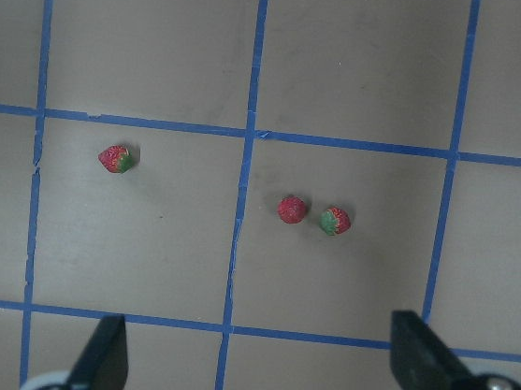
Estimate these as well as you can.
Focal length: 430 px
How far across, left or right, is the blue tape located at (x=81, y=116) from the jaws? I need it in cm. 18cm left
How far forward of the tool tip is the blue tape located at (x=81, y=116), along the tool axis? I need it in cm. 35cm
